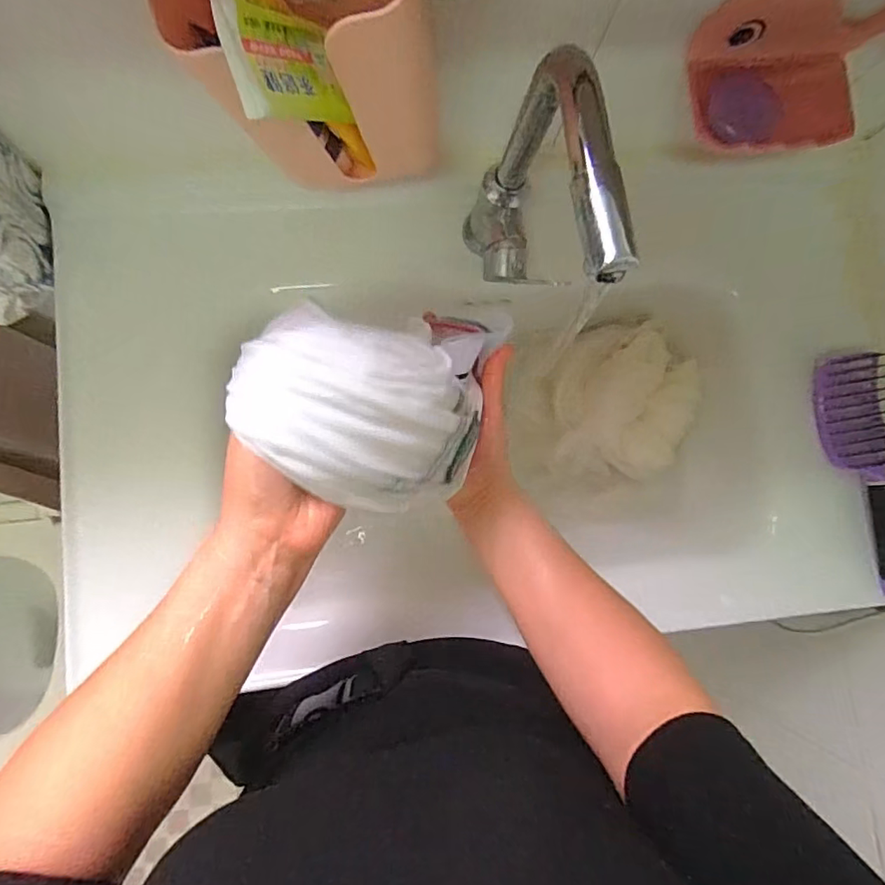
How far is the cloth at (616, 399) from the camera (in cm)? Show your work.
Edge pixels: (630, 323), (630, 479)
Physical span ~ 17.3 cm
Apparent span = 479 - 323 = 156 px
Focal length ~ 540 px
Distance from the camera = focal length * physical span / apparent span = 540 * 17.3 / 156 = 59.9 cm
